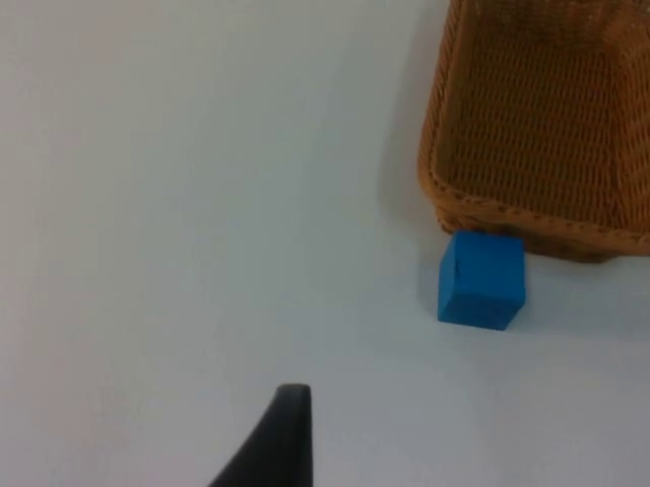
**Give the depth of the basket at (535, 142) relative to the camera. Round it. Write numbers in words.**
Twenty-one inches.

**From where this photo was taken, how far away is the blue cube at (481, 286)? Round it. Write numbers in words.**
Sixteen inches.

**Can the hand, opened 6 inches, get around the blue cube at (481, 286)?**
Yes.

